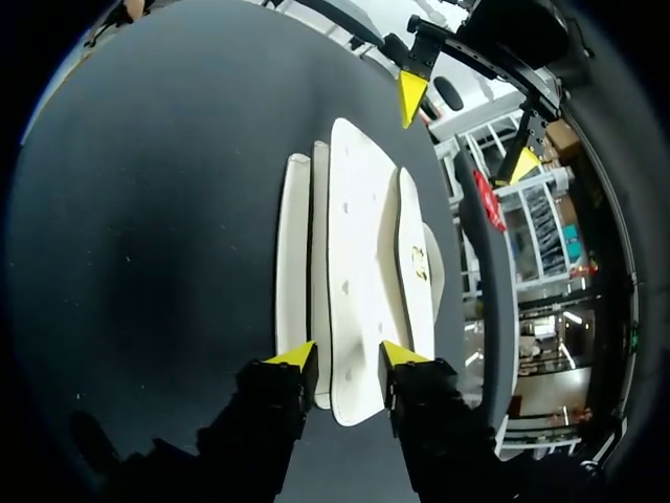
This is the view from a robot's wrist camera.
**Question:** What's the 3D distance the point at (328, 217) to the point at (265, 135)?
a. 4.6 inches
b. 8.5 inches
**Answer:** a

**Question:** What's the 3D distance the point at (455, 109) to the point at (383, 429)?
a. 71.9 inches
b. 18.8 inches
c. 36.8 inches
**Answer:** a

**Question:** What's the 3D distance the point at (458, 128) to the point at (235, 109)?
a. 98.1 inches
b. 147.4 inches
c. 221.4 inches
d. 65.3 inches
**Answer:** b

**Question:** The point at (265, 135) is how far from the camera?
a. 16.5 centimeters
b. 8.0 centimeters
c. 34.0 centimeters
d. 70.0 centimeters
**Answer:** a

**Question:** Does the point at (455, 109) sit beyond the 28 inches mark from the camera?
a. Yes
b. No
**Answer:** a

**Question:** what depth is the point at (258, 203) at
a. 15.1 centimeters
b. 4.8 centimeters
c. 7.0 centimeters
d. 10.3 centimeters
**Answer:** a

